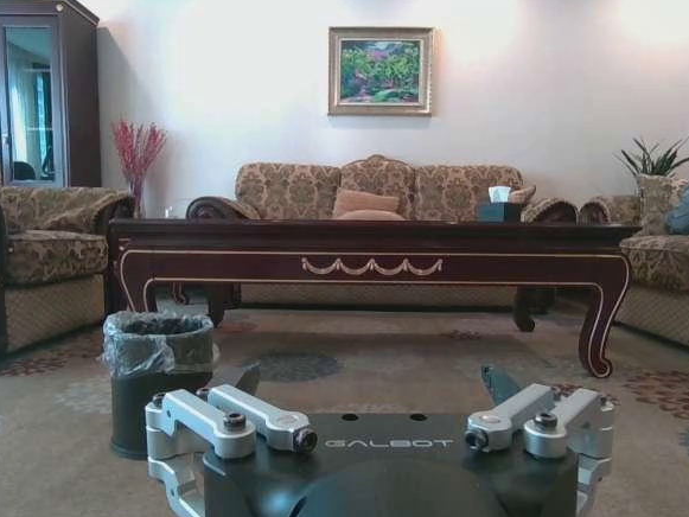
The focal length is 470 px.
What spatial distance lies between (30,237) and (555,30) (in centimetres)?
370.6

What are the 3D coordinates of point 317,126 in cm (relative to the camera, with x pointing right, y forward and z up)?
(-21.3, 364.7, 103.2)

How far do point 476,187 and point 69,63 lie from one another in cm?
302.3

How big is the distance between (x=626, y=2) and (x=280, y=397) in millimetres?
3949

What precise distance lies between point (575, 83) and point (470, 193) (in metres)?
1.28

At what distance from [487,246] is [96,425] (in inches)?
48.26

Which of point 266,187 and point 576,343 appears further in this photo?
point 266,187

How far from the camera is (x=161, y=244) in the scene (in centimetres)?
154.0

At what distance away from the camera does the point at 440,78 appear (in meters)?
3.58

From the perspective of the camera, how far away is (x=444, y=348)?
6.258ft

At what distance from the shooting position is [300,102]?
3.64m

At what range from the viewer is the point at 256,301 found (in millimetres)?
2795

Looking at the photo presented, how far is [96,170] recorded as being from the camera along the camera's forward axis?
365.3 cm

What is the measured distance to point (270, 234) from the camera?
1515mm

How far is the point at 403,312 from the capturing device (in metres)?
2.74

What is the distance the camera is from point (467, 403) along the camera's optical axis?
4.253 feet

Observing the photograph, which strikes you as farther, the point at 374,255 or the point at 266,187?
the point at 266,187

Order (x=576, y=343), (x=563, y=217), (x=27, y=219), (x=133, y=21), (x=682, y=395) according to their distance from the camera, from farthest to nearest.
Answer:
(x=133, y=21) > (x=563, y=217) > (x=27, y=219) > (x=576, y=343) > (x=682, y=395)

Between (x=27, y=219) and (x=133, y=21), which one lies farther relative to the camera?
(x=133, y=21)

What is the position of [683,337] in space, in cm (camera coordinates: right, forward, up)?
(134.9, 180.9, -31.4)

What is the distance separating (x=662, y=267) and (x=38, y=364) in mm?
2402

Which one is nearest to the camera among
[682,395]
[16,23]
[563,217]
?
[682,395]

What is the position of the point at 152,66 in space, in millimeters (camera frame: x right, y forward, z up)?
(-1511, 3675, 1509)
